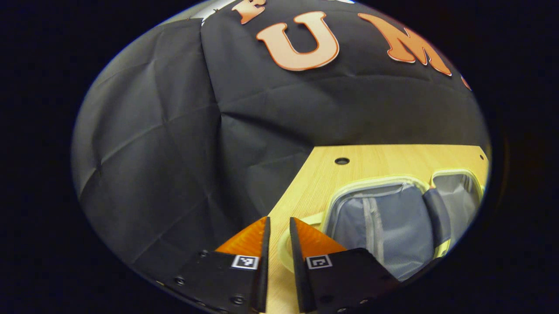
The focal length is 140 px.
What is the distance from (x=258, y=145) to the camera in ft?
2.21

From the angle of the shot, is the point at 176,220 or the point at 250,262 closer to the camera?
the point at 250,262

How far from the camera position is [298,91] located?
0.48 m

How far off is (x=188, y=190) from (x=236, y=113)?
483 millimetres

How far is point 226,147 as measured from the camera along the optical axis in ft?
2.19

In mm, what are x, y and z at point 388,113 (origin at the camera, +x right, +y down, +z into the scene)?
(412, -196, 378)

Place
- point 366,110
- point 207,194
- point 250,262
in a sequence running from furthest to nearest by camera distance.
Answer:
1. point 207,194
2. point 366,110
3. point 250,262

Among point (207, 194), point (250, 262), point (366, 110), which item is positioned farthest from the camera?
point (207, 194)

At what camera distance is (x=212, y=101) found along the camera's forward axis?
0.60m

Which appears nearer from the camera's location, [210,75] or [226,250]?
[226,250]

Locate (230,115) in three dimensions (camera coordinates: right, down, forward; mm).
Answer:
(-255, -266, 677)

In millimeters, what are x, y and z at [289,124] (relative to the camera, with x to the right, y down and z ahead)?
(46, -172, 593)

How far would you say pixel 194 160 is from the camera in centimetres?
53.9

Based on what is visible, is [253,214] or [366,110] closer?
[366,110]

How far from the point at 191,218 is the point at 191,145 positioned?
37.2 cm

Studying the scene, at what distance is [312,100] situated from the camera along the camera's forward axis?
0.48 metres

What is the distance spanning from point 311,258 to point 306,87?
21.76 inches

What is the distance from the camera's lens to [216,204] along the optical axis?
60.4 centimetres

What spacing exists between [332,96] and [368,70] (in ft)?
0.61

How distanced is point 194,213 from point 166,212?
14.4 centimetres

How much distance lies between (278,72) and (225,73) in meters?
0.29

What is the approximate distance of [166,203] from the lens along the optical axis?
1.334 feet

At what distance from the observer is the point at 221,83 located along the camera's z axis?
57.7 cm
